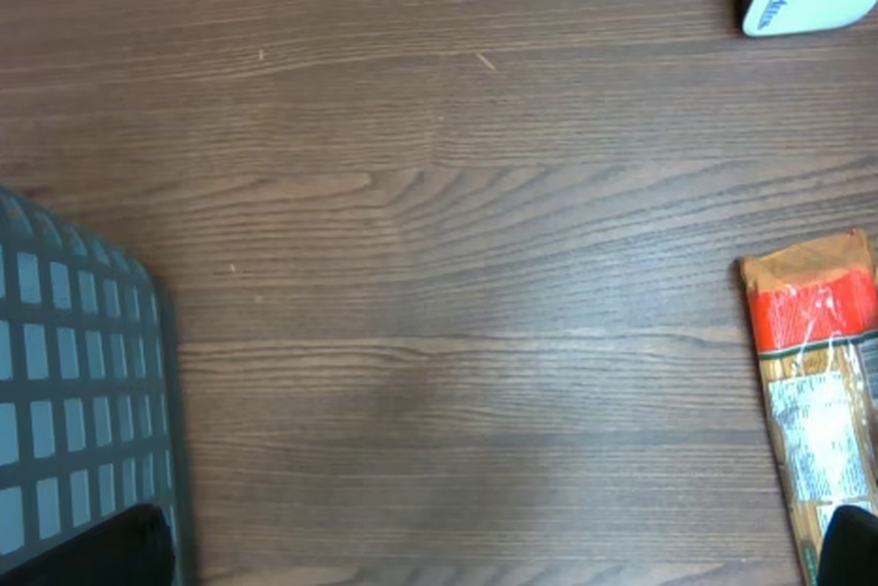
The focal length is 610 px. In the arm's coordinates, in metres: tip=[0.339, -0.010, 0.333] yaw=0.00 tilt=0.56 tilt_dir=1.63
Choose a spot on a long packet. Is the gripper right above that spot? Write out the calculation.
Long packet: pixel (843, 436)
Spot straight below the gripper: (499, 420)
Error right in the picture ≈ 0.225 m
Error up in the picture ≈ -0.006 m
Picture right, in the arm's axes = (cos(yaw), sin(yaw)) = (cos(0.00), sin(0.00)) = (1.000, 0.000)
Picture up, in the arm's axes = (-sin(yaw), cos(yaw)) = (0.000, 1.000)
Move = error right × picture right + error up × picture up = 0.225 × (1.000, 0.000) + (-0.006) × (0.000, 1.000) = (0.225, -0.006) m
Goal = tip + move = (0.339, -0.010) + (0.225, -0.006) = (0.564, -0.016) m
Length of the move = √(0.225² + (-0.006)²) = 0.225 m
Lined up (within 0.02 m)? 0.225 ≥ 0.02, so no
